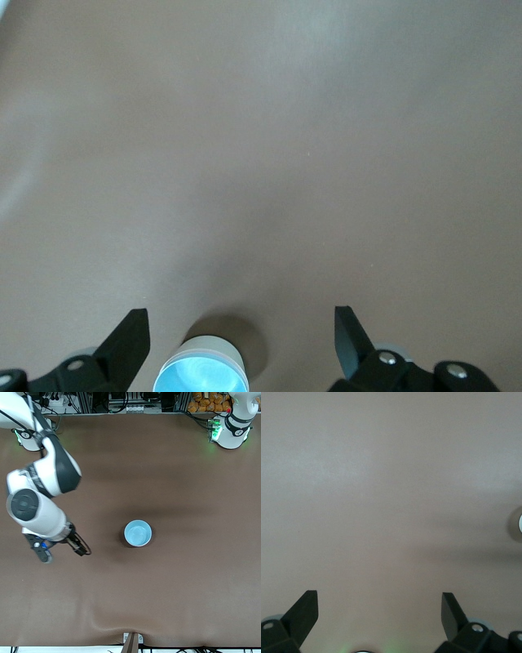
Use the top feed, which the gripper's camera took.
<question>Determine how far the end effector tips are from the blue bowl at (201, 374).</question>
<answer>approx. 30.3 cm</answer>
